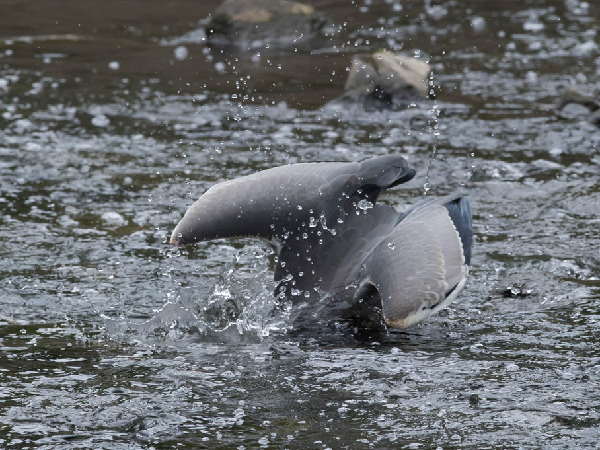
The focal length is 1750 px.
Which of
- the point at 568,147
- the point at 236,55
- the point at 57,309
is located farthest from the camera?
the point at 236,55

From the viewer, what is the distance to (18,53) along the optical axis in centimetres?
2214

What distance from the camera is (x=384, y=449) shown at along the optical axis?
243 inches

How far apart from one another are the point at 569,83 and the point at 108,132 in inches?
222

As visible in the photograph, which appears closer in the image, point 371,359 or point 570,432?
point 570,432

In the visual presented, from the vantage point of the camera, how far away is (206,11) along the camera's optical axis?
2809 centimetres

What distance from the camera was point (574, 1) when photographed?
92.2ft

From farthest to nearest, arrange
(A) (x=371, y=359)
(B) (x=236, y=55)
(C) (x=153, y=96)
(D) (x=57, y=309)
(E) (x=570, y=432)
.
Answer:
(B) (x=236, y=55) > (C) (x=153, y=96) > (D) (x=57, y=309) > (A) (x=371, y=359) > (E) (x=570, y=432)

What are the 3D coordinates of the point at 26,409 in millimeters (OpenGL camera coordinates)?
(-1052, -710, -6733)

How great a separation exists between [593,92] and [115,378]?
11796 millimetres

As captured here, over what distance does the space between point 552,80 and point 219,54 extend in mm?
5240

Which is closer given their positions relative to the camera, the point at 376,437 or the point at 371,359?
the point at 376,437

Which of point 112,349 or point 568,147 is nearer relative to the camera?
point 112,349

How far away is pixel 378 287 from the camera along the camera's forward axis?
25.5ft

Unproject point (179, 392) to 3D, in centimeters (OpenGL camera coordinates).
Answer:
(-49, -68, -707)

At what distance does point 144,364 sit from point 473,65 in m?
13.7

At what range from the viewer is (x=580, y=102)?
55.5ft

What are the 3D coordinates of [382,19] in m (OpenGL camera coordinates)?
(1.24, 3.09, -26.27)

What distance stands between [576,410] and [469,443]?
598 millimetres

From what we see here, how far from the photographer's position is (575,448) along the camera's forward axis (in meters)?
6.12

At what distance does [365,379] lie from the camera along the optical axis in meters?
7.32

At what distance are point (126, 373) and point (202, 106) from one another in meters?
10.6

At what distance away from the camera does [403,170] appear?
919 cm
